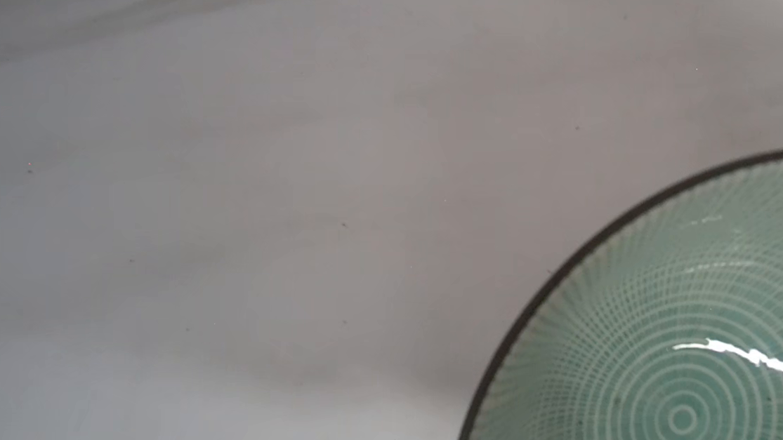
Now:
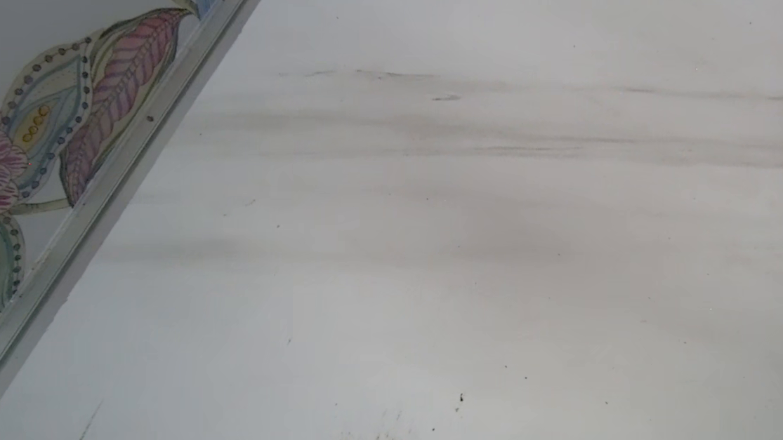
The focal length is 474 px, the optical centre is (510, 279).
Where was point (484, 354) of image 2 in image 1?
out of view
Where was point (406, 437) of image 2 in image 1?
out of view
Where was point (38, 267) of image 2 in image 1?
out of view
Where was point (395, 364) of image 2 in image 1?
out of view
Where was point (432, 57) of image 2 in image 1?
out of view
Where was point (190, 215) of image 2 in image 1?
out of view
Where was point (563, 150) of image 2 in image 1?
out of view
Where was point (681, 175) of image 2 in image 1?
out of view
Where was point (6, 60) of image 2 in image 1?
out of view
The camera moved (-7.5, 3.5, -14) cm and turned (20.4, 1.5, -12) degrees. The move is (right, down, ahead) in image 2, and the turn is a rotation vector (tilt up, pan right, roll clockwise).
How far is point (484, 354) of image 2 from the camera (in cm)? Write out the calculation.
Same point in image 1: out of view, so can't triangulate
Estimated depth ≈ 24.6 cm
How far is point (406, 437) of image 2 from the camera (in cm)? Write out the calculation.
Same point in image 1: out of view, so can't triangulate
Estimated depth ≈ 23.3 cm
